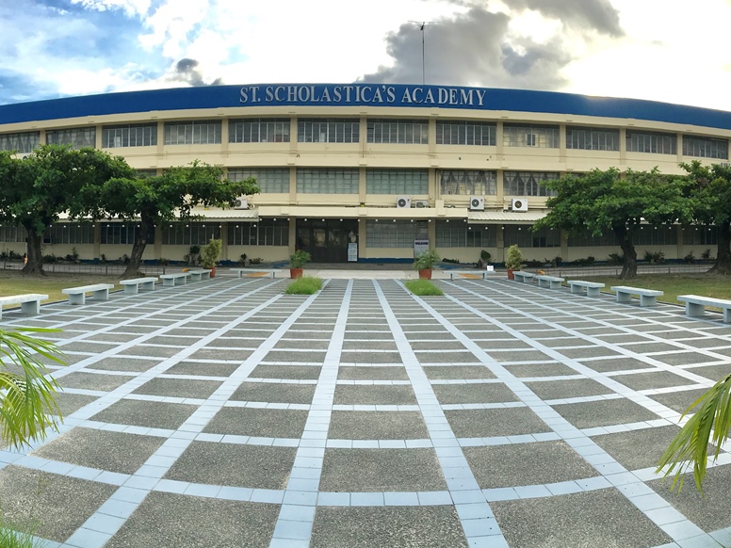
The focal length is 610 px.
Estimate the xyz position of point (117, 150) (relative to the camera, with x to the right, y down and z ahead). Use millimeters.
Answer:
(-18096, -8943, 44322)

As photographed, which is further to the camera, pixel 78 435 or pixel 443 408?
pixel 443 408

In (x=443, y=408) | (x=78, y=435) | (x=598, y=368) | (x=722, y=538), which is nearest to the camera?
(x=722, y=538)

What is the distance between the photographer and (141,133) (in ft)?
145

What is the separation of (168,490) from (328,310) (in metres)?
13.8

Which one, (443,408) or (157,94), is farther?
(157,94)

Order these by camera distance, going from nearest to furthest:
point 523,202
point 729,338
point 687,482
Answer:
point 687,482, point 729,338, point 523,202

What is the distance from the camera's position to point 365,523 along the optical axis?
446 centimetres

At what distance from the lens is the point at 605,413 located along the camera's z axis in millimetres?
7316

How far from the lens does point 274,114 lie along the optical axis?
41985mm

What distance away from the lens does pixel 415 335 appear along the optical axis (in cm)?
1368

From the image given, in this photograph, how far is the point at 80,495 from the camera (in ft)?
15.9

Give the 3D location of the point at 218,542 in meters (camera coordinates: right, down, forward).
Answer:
(-1.03, 1.88, 4.13)

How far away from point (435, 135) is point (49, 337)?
33771mm

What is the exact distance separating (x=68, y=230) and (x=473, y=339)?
130ft

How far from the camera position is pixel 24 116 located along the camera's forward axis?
46.5 metres

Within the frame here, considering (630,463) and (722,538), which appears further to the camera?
(630,463)

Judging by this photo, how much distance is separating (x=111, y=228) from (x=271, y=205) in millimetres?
11987

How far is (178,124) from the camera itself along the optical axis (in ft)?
143

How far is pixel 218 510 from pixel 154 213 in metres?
28.0

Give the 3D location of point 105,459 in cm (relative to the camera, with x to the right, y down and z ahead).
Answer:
(-248, 176, 565)

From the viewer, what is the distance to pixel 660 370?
9728mm

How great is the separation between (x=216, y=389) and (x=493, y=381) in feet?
13.2
